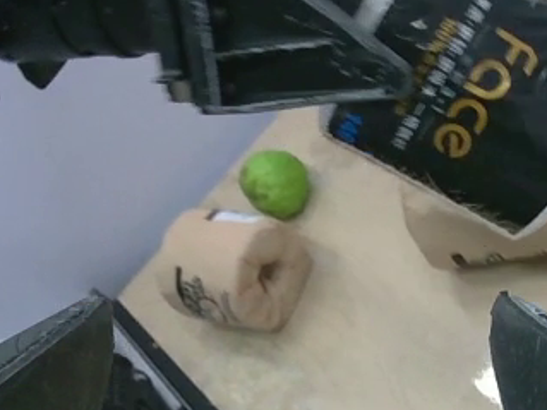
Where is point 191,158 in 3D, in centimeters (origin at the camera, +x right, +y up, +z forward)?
(-10.5, 5.9, 88.0)

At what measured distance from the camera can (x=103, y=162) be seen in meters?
0.82

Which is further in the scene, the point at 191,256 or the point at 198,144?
the point at 198,144

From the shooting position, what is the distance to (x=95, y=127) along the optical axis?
0.80 m

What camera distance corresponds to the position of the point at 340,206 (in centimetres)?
71.6

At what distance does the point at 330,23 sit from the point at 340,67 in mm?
18

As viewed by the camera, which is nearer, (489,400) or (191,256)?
(489,400)

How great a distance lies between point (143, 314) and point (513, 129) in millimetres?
606

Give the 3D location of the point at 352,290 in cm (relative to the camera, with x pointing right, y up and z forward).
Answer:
(7.5, -8.2, 63.6)

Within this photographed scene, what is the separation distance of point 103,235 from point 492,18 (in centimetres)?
66.7

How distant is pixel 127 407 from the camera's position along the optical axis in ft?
1.83

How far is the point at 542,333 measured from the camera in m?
0.12

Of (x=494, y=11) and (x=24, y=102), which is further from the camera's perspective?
(x=24, y=102)

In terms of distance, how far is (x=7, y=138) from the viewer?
2.472 feet

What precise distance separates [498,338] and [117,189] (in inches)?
29.15

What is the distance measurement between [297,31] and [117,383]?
38.7 cm

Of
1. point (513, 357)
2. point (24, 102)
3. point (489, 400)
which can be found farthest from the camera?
point (24, 102)

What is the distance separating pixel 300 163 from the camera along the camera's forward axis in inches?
29.03

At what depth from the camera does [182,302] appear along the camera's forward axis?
657 millimetres

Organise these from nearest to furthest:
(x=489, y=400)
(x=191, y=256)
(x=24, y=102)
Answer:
(x=489, y=400) < (x=191, y=256) < (x=24, y=102)

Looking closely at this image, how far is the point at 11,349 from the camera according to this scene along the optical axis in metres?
0.11

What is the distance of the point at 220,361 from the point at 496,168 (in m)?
0.46

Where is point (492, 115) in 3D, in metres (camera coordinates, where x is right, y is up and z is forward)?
(0.087, 0.035, 0.263)
